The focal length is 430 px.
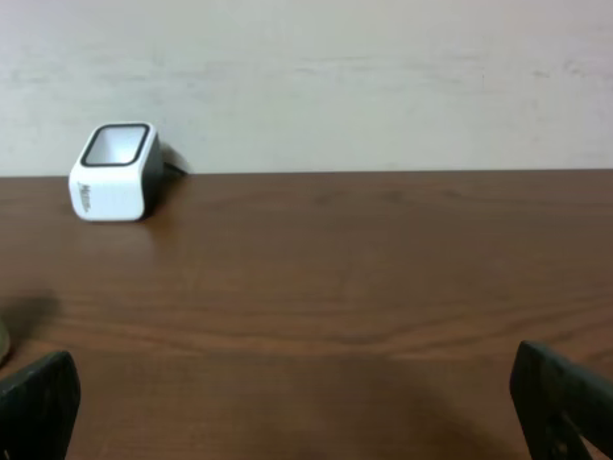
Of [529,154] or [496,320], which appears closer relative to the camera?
[496,320]

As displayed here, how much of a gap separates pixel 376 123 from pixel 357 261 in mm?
234

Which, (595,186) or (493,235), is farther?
(595,186)

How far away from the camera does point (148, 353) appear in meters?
0.322

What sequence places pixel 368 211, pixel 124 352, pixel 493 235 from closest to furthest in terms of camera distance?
pixel 124 352, pixel 493 235, pixel 368 211

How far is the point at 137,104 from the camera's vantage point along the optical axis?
0.573 metres

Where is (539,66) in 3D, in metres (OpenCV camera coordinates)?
(0.283, -0.199, 0.528)

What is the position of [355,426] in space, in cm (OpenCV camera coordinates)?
(3.0, 12.3, 26.8)

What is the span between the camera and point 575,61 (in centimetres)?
52.4

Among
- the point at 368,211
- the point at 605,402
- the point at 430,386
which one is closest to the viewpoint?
the point at 605,402

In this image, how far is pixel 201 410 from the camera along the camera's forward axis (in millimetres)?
278

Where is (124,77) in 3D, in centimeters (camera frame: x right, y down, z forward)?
(-24.2, -20.3, 55.5)

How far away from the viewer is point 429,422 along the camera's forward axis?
0.269 m

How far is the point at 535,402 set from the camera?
0.294 feet

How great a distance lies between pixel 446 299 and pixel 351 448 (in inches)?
6.40

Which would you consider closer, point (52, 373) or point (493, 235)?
point (52, 373)

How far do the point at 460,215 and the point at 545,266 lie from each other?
0.110 metres

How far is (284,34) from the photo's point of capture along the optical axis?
1.713 feet

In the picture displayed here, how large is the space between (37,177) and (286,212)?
0.400 metres

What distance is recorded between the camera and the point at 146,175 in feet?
1.643

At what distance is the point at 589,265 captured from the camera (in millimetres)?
406

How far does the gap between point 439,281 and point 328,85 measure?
0.296 meters

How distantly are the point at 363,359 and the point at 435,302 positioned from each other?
9.1 centimetres
